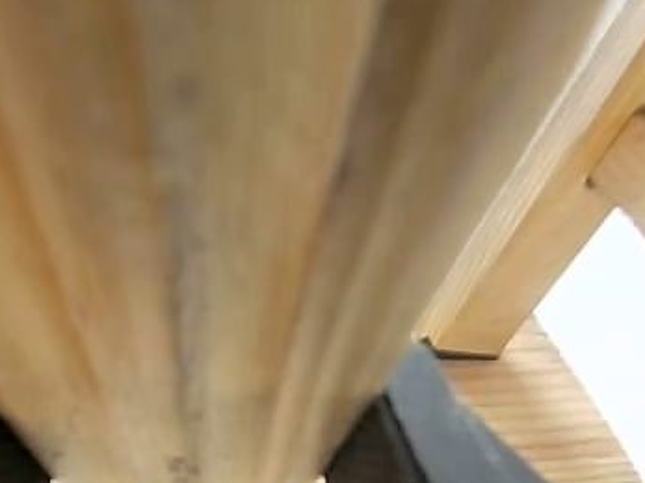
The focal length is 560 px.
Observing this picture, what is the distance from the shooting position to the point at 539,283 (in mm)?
240

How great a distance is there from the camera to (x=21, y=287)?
0.151 feet

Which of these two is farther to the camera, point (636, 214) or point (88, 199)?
point (636, 214)

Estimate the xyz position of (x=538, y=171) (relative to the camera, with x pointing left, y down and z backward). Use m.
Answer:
(-0.072, -0.023, -0.217)

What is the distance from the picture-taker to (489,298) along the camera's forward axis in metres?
0.238

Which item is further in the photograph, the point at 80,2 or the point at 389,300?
the point at 389,300

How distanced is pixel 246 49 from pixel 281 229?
0.015 metres

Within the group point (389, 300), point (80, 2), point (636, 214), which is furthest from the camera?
point (636, 214)

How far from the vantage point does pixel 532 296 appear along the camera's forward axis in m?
0.244

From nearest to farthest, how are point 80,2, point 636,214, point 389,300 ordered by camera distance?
1. point 80,2
2. point 389,300
3. point 636,214

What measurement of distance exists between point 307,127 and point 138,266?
0.059ft

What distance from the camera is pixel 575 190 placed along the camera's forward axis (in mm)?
221

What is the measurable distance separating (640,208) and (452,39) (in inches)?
7.39

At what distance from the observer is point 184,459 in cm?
6.7

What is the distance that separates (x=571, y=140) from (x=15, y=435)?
19.8 centimetres

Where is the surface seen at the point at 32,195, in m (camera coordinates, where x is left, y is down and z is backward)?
(0.022, -0.004, -0.040)

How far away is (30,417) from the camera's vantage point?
0.197ft

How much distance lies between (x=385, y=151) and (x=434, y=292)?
0.072 feet

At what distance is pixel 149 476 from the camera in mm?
70

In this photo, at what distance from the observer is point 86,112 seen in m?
0.036

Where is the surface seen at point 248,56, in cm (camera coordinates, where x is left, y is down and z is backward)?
(0.5, -1.1, -3.6)
